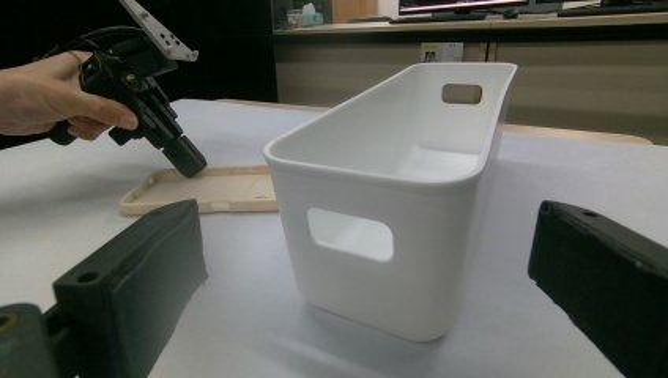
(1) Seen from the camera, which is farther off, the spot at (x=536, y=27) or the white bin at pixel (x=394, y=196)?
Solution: The spot at (x=536, y=27)
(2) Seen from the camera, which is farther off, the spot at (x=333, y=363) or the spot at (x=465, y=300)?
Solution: The spot at (x=465, y=300)
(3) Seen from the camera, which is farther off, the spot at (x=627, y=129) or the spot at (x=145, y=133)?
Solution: The spot at (x=627, y=129)
